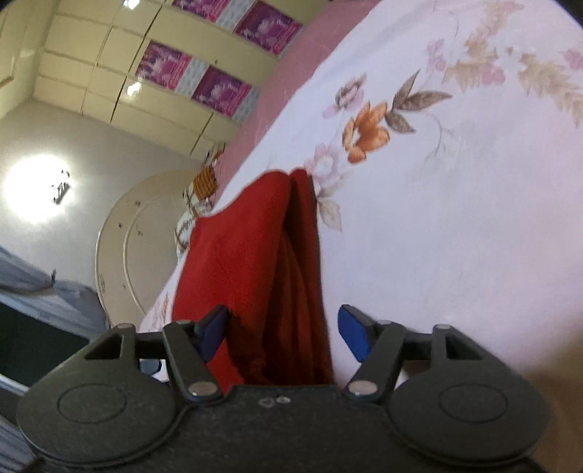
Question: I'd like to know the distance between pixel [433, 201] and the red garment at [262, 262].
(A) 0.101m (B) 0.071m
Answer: A

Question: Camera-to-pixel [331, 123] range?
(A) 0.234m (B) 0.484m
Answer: A

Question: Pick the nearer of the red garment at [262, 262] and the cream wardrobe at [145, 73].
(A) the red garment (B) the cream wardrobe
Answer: A

